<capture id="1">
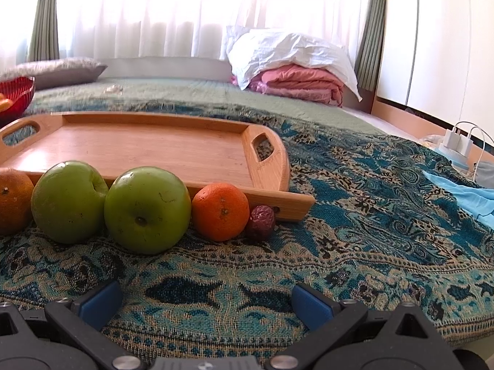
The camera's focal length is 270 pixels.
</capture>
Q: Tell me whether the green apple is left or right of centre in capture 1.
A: Left.
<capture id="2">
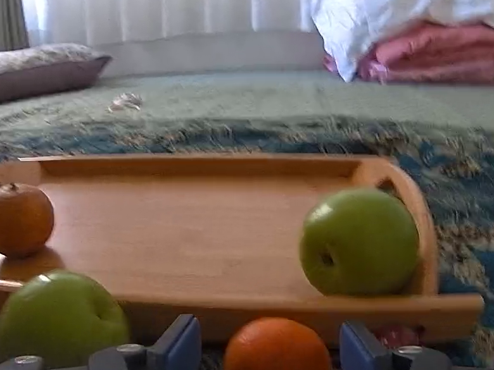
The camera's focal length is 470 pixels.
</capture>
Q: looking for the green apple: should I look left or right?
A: Right.
